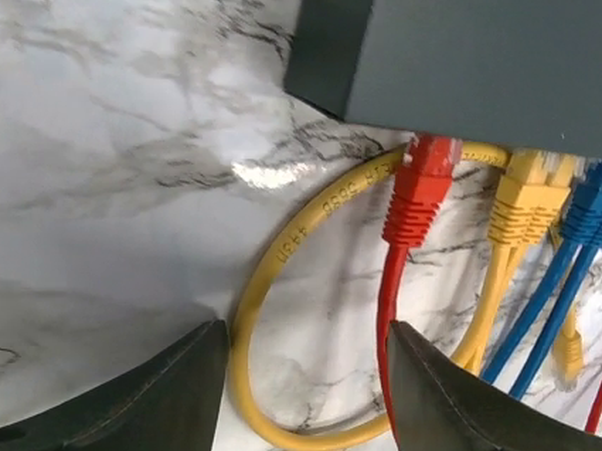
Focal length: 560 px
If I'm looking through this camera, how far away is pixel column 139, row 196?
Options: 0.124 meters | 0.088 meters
0.124 meters
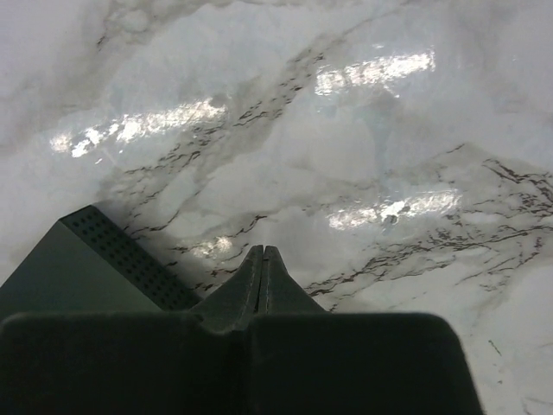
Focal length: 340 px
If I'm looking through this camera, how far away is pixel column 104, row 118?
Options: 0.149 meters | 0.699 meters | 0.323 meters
0.149 meters
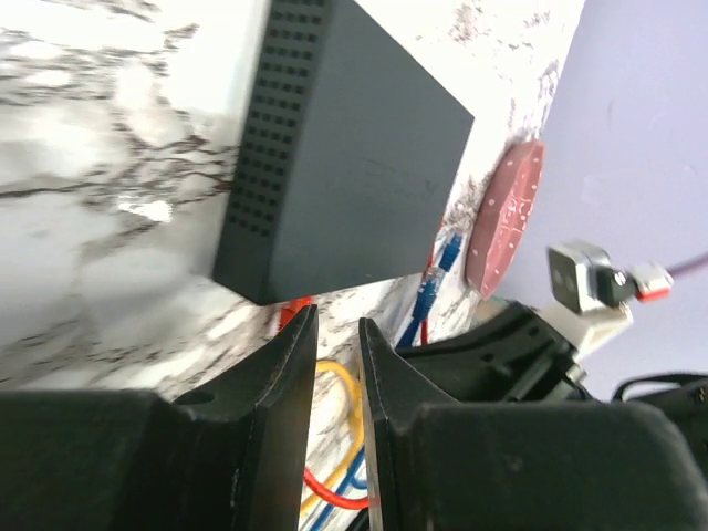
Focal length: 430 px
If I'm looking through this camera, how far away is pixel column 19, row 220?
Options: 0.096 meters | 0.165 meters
0.096 meters
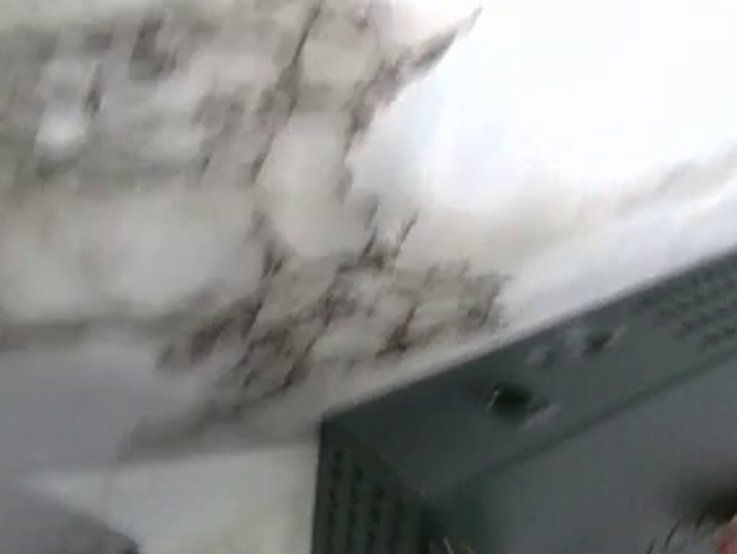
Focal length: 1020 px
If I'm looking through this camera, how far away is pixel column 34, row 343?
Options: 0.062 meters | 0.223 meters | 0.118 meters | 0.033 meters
0.118 meters
